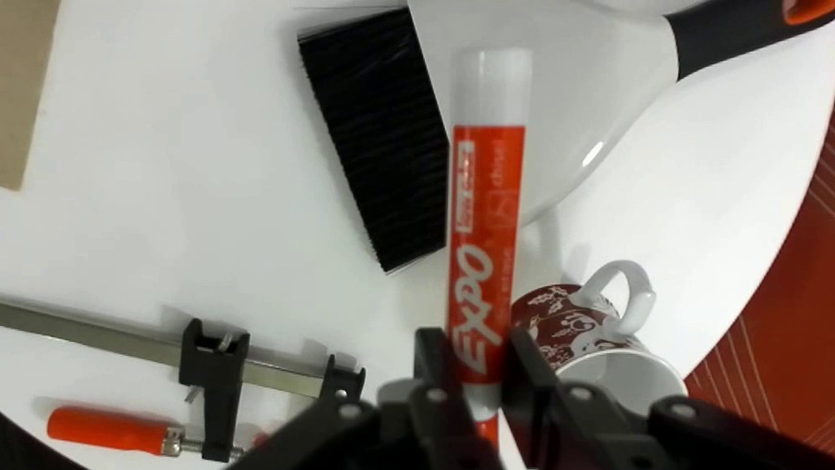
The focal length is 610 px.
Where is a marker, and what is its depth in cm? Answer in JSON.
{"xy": [486, 217], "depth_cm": 14.4}
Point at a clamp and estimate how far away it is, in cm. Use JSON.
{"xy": [214, 375], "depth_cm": 40.7}
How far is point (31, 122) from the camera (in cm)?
35.5
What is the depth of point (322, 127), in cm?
36.0
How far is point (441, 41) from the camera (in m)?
0.32
